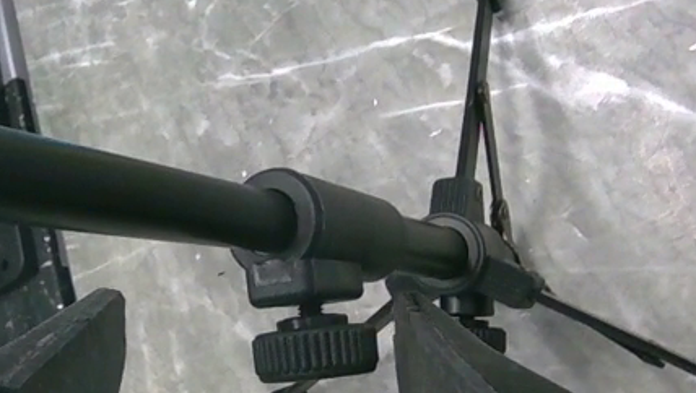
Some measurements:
Operator: How far is point column 495, row 221 from me, looking through this camera? Round it.
Robot: roughly 26 centimeters
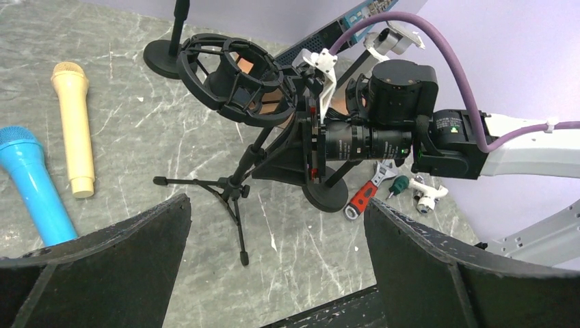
Operator: How far is point column 520, row 65 from me, looking through this camera? Round it.
Robot: roughly 72 centimeters
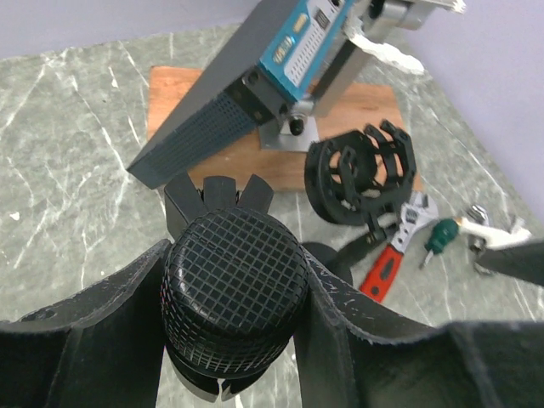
Operator: How far is point column 506, row 114 from me, looking through this camera? Round it.
Robot: roughly 70 centimeters
